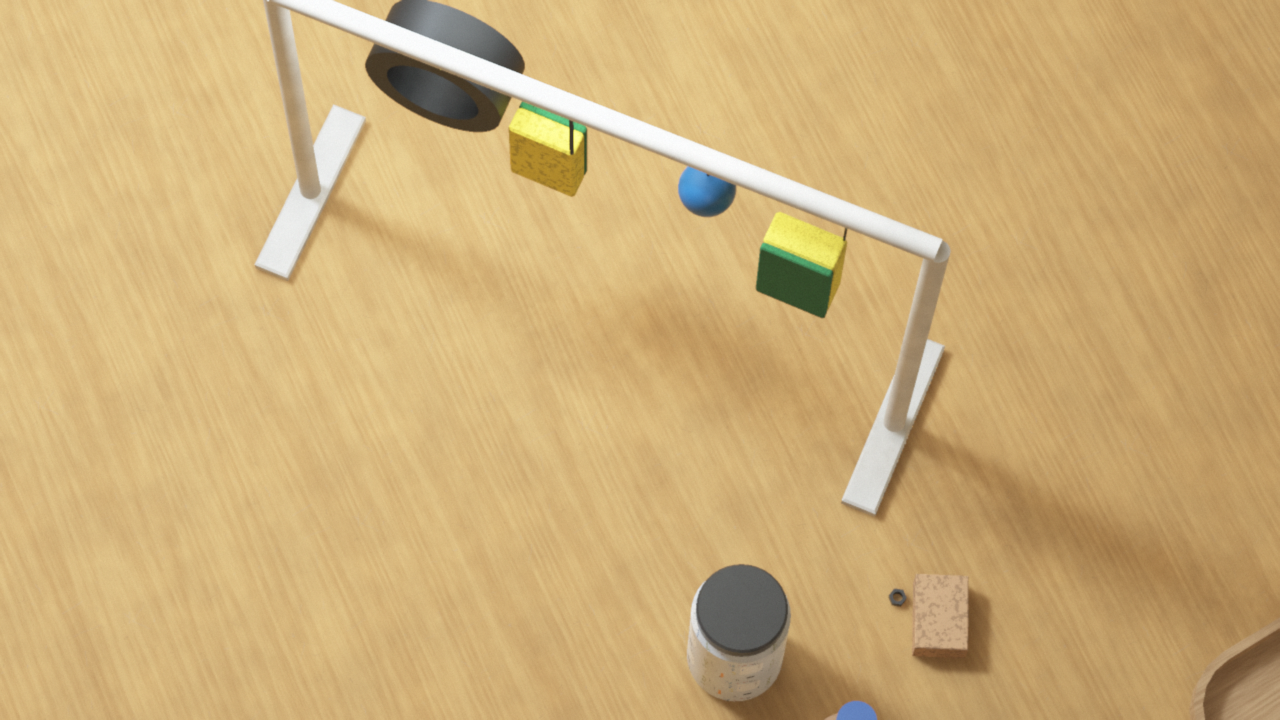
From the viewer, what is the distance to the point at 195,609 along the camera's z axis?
2884 millimetres

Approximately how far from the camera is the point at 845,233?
2614 millimetres

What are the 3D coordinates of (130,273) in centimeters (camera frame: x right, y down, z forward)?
(-42.9, -7.3, 298.3)

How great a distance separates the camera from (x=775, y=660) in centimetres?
278.8

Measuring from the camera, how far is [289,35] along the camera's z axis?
2.699 meters

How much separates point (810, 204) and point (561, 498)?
0.452m

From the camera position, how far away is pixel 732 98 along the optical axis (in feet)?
9.997

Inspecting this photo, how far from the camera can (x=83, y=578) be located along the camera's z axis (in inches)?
113.83

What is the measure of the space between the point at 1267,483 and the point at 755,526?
0.427 meters

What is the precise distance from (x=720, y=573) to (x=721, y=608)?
2.8cm

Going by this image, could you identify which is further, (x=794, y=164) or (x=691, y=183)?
(x=794, y=164)

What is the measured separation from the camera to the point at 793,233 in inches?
103.55

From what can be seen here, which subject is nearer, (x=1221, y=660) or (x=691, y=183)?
(x=691, y=183)

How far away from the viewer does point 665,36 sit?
10.059ft

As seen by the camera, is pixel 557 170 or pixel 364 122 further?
pixel 364 122

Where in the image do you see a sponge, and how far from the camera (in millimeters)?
(800, 265), 2623 millimeters

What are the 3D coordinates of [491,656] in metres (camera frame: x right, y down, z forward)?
(-0.121, 0.241, 2.874)

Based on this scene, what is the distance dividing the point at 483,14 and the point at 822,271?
575mm
